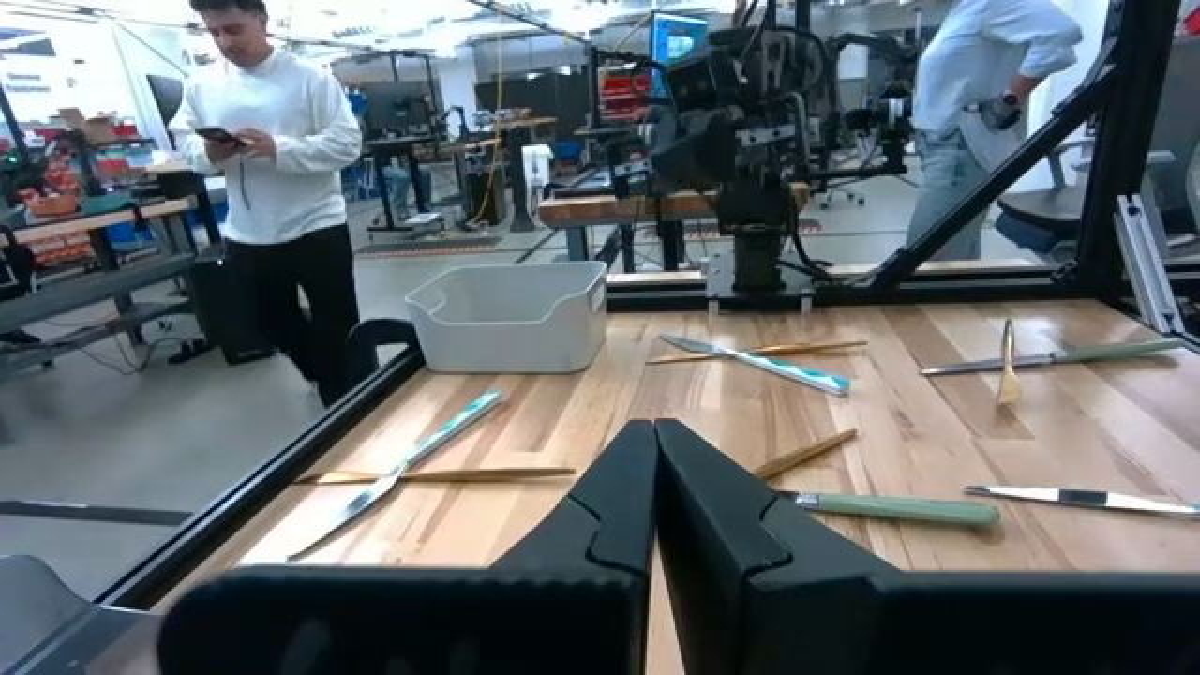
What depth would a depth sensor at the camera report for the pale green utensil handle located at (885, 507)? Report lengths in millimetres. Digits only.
358

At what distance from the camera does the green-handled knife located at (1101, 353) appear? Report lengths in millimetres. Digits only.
526

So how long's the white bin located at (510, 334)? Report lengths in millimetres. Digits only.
199

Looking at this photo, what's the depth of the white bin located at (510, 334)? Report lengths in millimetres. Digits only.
603

